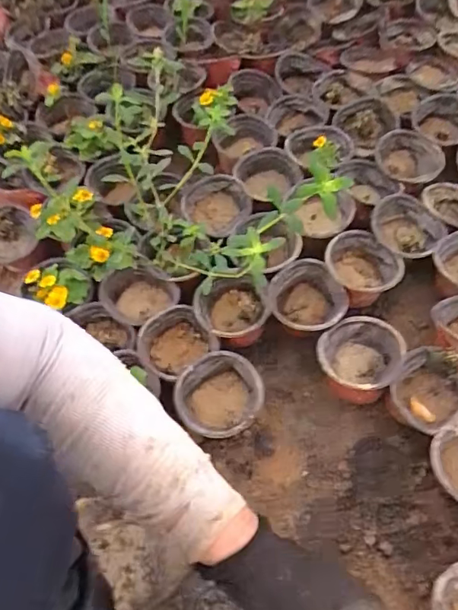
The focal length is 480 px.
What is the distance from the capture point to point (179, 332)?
2.134ft

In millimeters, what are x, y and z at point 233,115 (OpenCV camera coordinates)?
(8, -299, 765)

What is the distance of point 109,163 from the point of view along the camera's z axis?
0.743 metres

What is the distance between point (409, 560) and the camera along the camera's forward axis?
53.2 cm

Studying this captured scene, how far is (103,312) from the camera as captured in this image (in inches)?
25.48

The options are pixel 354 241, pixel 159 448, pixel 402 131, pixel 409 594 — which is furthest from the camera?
pixel 402 131

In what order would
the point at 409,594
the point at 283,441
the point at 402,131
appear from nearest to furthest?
the point at 409,594 < the point at 283,441 < the point at 402,131

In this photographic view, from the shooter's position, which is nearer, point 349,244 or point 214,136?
point 349,244

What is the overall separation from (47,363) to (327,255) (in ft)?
1.337

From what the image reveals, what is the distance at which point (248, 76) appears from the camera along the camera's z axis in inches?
33.00

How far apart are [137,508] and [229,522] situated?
6.6 cm

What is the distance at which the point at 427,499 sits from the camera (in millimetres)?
561

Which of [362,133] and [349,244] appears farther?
[362,133]

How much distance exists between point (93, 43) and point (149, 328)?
654mm

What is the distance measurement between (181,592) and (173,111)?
0.696 meters

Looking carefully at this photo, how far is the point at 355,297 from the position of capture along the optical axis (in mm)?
653

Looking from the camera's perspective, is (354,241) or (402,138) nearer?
(354,241)

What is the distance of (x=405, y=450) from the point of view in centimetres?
58.4

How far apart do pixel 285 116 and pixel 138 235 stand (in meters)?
0.359

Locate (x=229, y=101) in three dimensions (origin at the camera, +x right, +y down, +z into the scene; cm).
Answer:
(0.1, -32.6, 77.5)

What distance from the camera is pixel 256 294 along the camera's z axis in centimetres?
67.5

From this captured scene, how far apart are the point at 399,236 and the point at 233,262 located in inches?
10.26

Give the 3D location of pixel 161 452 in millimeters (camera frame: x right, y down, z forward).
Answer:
(-46, 101, 331)
